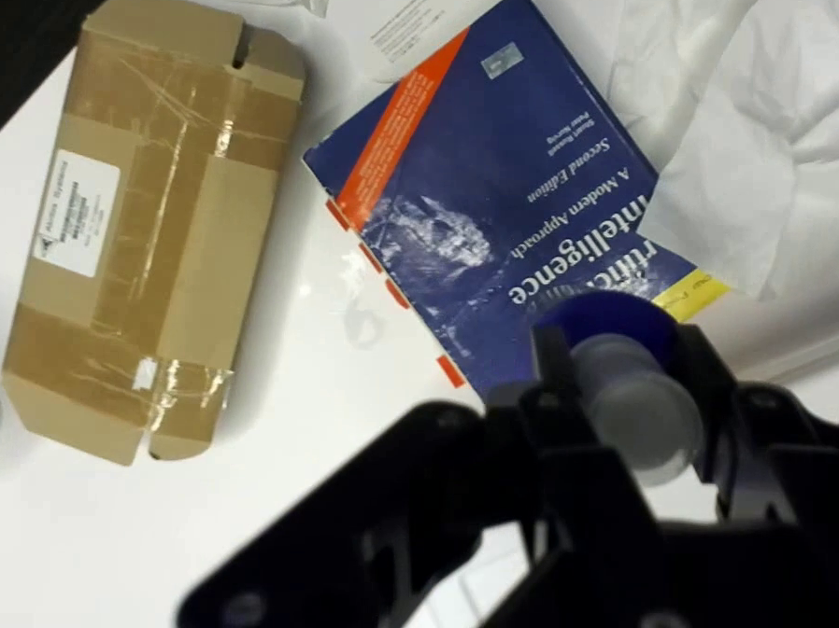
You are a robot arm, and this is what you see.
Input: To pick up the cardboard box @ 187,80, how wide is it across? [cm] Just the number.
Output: 15.0
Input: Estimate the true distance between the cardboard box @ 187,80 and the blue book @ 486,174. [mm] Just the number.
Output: 198
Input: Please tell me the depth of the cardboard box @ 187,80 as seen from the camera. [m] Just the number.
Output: 0.435
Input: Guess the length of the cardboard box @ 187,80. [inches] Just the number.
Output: 12.3
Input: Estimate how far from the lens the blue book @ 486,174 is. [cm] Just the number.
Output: 45.3
